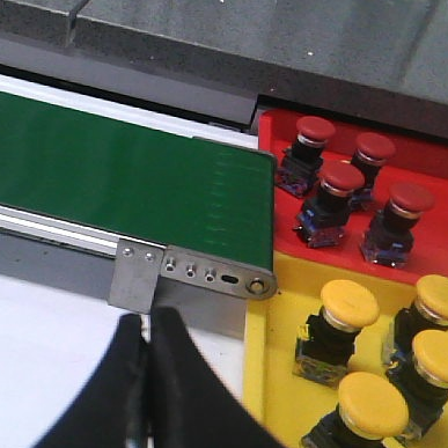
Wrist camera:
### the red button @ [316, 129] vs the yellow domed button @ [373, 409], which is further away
The farther one is the red button.

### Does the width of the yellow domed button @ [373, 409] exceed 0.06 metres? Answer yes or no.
no

